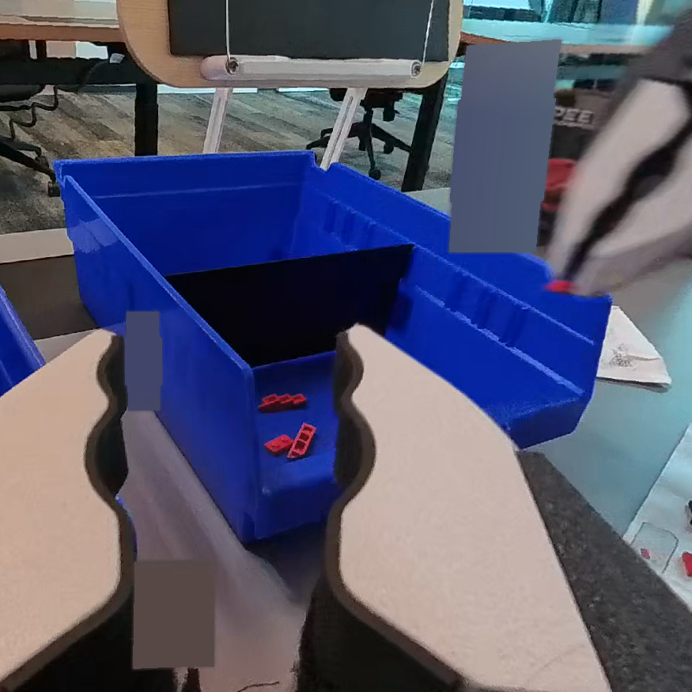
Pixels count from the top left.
<question>Which one is more in the foreground, pixel (x=224, y=193) or the divided blue bin near (x=493, y=317)?</question>
<answer>the divided blue bin near (x=493, y=317)</answer>
<question>Give an estimate of the distance between pixel (x=224, y=193) and the divided blue bin near (x=493, y=317). Round it.</question>
<answer>23 centimeters</answer>
<question>Pixel (x=645, y=449) is how far from the camera? Round it.</question>
<answer>42 centimeters</answer>
<question>Give the depth of pixel (x=459, y=628) relative to the camera. Round it.</question>
<answer>7 centimeters</answer>
<question>Can you tell how far pixel (x=597, y=346) is from the camera? Round it.</question>
<answer>36 centimeters</answer>
<question>How far into the scene is pixel (x=41, y=265), counting from the camera? Round it.</question>
<answer>50 centimeters</answer>
<question>So how far away from us is pixel (x=274, y=121) in this picture? Round it.</question>
<answer>439 centimeters</answer>
